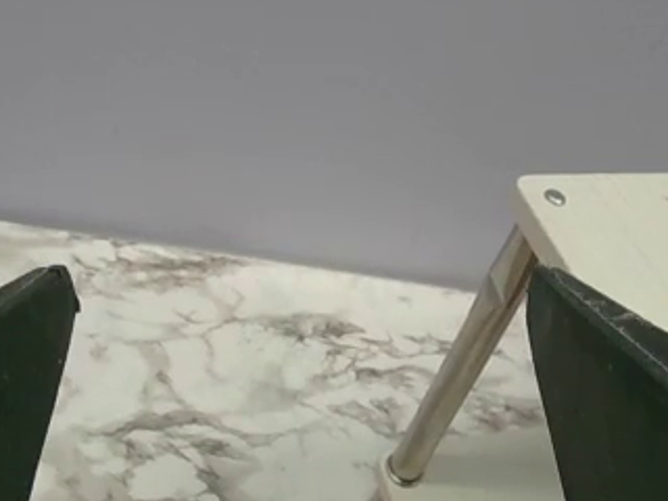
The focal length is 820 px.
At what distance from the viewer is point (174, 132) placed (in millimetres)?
738

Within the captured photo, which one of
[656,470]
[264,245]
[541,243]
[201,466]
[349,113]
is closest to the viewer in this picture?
[656,470]

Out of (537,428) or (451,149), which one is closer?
(537,428)

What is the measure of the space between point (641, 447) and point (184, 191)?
71.8cm

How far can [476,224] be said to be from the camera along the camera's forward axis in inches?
32.67

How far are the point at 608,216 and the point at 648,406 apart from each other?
0.37m

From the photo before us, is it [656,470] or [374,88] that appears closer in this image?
[656,470]

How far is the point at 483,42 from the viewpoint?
678 mm

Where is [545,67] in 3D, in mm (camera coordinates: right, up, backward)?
(183, 158, -697)

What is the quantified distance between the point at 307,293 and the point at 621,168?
1.081 ft

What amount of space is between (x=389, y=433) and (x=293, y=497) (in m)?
0.11

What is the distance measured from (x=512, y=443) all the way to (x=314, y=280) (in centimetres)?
26.5

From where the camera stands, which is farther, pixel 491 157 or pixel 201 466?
pixel 491 157

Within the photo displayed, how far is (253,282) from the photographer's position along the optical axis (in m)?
0.82

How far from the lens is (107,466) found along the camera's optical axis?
2.142 ft

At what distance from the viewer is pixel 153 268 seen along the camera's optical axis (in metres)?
0.80

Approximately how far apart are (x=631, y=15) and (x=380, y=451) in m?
0.42

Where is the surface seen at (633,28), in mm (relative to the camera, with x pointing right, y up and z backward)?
(251, 186, -671)

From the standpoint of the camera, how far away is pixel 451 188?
0.80 meters

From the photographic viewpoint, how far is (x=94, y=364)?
71.5cm

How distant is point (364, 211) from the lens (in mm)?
814

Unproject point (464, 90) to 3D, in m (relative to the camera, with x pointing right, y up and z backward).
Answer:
(0.115, 0.141, -0.713)

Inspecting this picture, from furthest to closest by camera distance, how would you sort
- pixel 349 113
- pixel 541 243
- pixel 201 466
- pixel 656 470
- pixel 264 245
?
pixel 264 245 > pixel 349 113 > pixel 201 466 > pixel 541 243 > pixel 656 470
